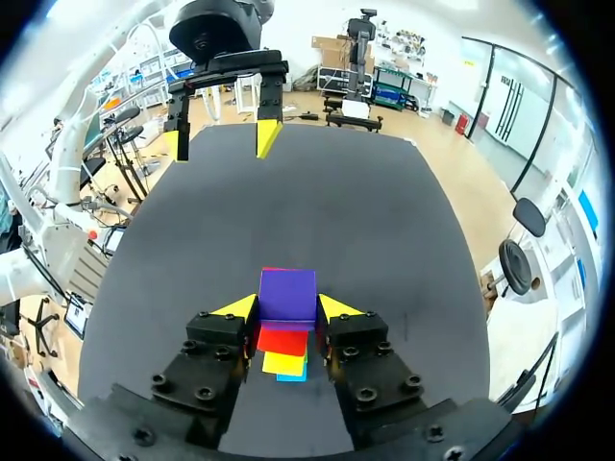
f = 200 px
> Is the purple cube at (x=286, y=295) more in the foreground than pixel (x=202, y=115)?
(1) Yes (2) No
1
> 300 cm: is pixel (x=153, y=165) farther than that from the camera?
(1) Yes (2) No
2
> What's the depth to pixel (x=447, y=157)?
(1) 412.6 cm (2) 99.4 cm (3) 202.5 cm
3
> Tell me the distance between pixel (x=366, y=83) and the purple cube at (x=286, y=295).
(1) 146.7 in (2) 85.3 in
1
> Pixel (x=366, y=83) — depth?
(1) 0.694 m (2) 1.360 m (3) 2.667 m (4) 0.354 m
3
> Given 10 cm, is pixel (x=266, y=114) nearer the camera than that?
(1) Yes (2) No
2
